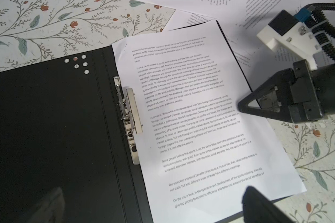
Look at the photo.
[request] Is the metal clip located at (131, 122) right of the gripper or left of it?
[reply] left
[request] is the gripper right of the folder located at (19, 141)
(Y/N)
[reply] Y
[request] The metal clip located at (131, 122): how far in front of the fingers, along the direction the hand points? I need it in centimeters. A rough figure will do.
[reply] 17cm
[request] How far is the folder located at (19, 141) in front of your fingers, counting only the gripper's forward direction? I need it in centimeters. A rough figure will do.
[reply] 16cm
